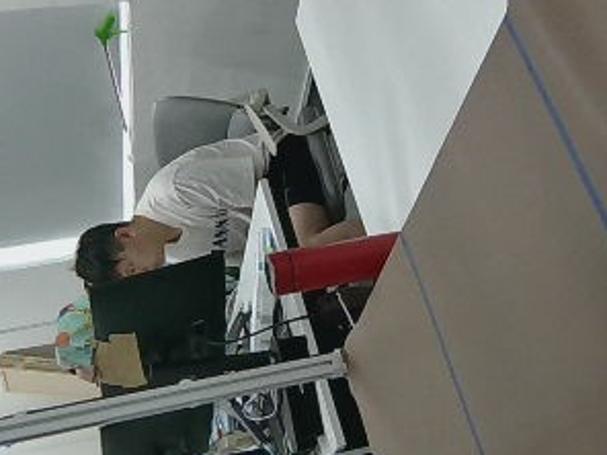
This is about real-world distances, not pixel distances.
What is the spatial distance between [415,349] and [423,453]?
141mm

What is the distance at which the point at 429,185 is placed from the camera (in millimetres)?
1079

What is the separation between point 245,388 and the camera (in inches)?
57.05

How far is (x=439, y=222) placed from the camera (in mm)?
1062

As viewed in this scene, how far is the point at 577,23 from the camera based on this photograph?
0.735m

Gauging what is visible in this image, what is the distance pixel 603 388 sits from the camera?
792mm

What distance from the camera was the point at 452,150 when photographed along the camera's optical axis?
100.1cm

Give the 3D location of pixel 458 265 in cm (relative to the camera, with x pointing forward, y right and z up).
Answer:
(103.8, 17.0, -4.1)

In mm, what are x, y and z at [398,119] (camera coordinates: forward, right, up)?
(1410, 143, 161)

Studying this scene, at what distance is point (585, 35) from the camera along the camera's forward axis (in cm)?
72.9

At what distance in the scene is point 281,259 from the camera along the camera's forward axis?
1.375 m

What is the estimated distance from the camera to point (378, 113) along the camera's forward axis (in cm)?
149.2

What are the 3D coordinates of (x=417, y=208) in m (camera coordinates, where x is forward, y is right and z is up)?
(1.125, 0.135, 0.023)

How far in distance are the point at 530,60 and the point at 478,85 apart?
0.107 meters

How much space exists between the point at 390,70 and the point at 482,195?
50.3 centimetres

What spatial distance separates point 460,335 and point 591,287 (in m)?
0.295
